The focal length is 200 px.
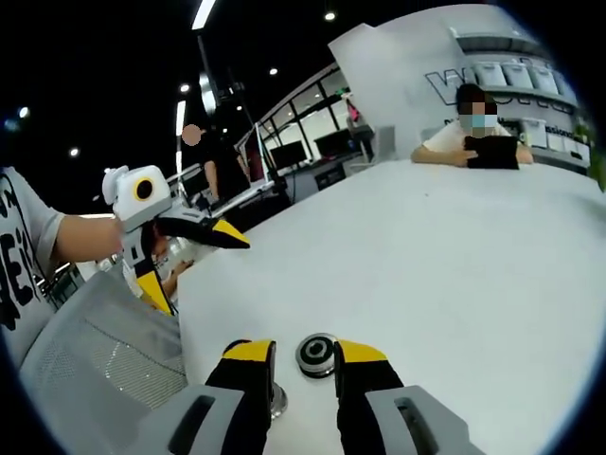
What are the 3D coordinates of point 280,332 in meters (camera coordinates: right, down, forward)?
(-0.029, 0.107, 0.218)

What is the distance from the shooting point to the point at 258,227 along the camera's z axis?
0.636 m

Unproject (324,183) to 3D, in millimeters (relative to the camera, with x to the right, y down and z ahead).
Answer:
(206, -627, 2099)

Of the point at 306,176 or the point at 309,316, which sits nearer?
the point at 309,316

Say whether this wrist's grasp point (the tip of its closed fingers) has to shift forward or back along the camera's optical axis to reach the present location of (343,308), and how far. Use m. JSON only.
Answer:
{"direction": "forward", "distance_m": 0.096}

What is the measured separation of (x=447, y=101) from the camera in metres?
1.191

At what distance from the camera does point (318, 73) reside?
246.1 centimetres

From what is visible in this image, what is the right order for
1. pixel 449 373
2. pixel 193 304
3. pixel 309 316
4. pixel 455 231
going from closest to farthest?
pixel 449 373 < pixel 309 316 < pixel 455 231 < pixel 193 304

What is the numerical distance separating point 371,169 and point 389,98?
154.8 cm

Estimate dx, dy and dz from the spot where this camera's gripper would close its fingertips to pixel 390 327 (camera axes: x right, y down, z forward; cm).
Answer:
(8.1, 2.4, 4.8)

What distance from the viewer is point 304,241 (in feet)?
1.378

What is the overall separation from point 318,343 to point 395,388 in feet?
0.391

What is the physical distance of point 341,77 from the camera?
2.358 metres

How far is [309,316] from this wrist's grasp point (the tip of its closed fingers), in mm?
107

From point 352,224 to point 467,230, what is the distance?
0.234 meters

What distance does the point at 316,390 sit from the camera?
140mm

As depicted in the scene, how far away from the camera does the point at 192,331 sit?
26.1 cm

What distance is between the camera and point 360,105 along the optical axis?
6.610ft

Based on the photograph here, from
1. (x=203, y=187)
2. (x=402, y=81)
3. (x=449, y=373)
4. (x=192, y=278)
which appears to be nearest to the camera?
(x=449, y=373)

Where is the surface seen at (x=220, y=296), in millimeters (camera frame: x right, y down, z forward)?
(-155, 100, 333)

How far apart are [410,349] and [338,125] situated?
356.5 centimetres

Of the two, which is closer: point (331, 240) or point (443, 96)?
point (331, 240)

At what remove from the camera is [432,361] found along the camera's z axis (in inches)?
4.80

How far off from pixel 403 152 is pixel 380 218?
6.360 ft

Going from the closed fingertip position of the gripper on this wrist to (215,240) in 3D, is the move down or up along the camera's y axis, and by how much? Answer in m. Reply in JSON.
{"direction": "up", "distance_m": 0.063}

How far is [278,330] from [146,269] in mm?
162

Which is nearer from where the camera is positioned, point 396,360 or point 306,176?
point 396,360
